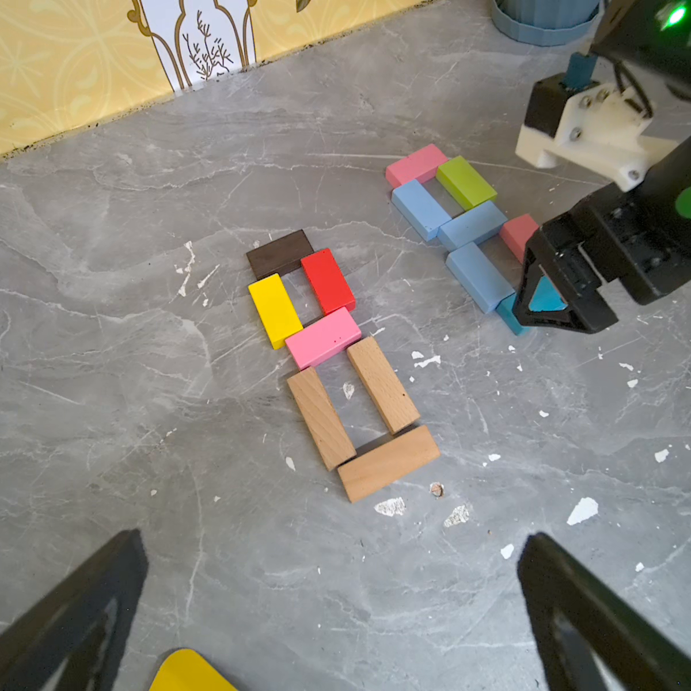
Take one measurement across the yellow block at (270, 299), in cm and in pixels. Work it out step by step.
Real size ≈ 5.7 cm
Endpoints: (262, 279), (287, 336)
Size in the image = √((287 − 262)² + (336 − 279)²) = 62 px
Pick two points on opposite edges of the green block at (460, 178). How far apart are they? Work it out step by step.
Real size ≈ 5.5 cm
Endpoints: (446, 163), (482, 203)
Size in the image = √((482 − 446)² + (203 − 163)²) = 54 px
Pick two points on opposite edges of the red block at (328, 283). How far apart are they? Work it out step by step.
Real size ≈ 5.6 cm
Endpoints: (315, 253), (339, 307)
Size in the image = √((339 − 315)² + (307 − 253)²) = 59 px
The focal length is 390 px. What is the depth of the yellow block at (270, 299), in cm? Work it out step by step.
Depth = focal length × real size / size in the image = 390 × 5.7 / 62 = 35.9 cm
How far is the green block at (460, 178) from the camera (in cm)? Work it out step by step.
Depth = focal length × real size / size in the image = 390 × 5.5 / 54 = 39.7 cm
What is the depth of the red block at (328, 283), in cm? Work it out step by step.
Depth = focal length × real size / size in the image = 390 × 5.6 / 59 = 37.0 cm
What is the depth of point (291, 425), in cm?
31.2
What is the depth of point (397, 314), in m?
0.35
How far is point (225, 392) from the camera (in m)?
0.33
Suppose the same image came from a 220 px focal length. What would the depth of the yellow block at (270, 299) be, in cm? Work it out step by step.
Depth = focal length × real size / size in the image = 220 × 5.7 / 62 = 20.2 cm
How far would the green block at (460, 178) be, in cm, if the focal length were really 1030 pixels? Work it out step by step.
Depth = focal length × real size / size in the image = 1030 × 5.5 / 54 = 104.9 cm
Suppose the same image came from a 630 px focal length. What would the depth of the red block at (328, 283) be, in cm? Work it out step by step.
Depth = focal length × real size / size in the image = 630 × 5.6 / 59 = 59.8 cm
